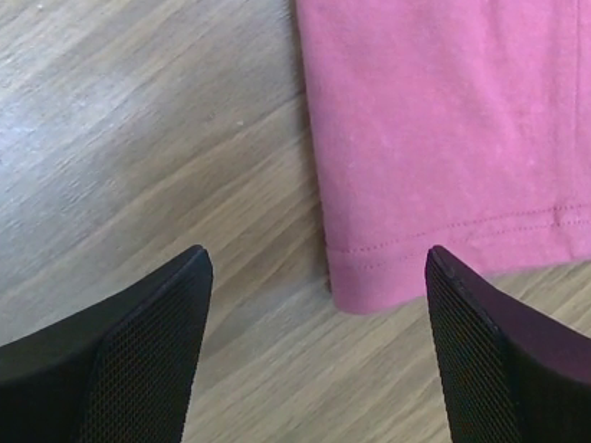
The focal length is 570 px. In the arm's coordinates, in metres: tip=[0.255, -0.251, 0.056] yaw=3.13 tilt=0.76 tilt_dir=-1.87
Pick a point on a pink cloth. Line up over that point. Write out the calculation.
Pink cloth: pixel (547, 22)
Going straight down, the gripper lands at: (288, 225)
Gap right in the picture ≈ 0.094 m
Gap up in the picture ≈ 0.068 m
Picture right, in the arm's axes = (cos(yaw), sin(yaw)) = (cos(3.13), sin(3.13)) = (-1.000, 0.012)
Picture up, in the arm's axes = (-sin(yaw), cos(yaw)) = (-0.012, -1.000)
Move = gap right × picture right + gap up × picture up = 0.094 × (-1.000, 0.012) + 0.068 × (-0.012, -1.000) = (-0.095, -0.067) m
New position = tip + move = (0.255, -0.251) + (-0.095, -0.067) = (0.160, -0.318) m
Distance to move = √((-0.095)² + (-0.067)²) = 0.116 m
Lined up to begin with (within 0.02 m)? 0.116 ≥ 0.02, so no
